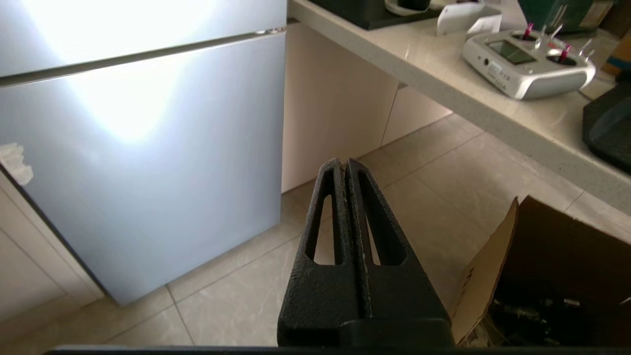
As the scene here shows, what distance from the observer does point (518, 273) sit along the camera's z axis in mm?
1225

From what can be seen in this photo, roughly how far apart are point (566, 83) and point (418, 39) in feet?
0.943

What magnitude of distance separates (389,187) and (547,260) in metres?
0.688

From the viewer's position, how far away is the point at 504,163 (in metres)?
1.780

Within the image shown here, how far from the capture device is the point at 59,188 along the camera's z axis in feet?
2.192

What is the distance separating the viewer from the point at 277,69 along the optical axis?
83.4cm

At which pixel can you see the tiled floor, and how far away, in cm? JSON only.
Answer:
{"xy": [419, 162], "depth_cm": 171.2}

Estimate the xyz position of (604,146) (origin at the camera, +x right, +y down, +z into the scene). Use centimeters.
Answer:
(39.5, -4.3, 42.5)

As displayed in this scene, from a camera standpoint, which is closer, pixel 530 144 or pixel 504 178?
pixel 530 144

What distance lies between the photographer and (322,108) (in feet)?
3.819

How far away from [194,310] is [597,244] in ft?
4.421

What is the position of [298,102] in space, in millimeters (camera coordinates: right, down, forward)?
(-54, -256, 1073)

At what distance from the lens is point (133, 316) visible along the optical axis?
1.038 metres

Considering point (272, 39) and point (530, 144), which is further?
point (272, 39)

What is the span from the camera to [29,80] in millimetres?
534

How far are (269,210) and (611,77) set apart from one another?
1.012m

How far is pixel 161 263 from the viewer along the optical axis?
3.310ft

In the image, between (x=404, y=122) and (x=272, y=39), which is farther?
(x=404, y=122)
